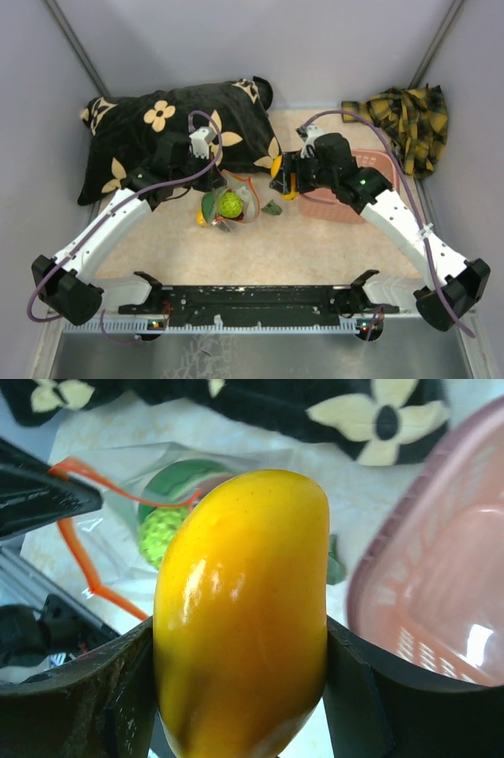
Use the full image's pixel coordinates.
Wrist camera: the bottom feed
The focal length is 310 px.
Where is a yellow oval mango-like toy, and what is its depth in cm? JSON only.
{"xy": [240, 608], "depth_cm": 9.2}
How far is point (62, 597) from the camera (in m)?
0.586
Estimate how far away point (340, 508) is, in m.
0.374
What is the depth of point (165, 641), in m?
0.097
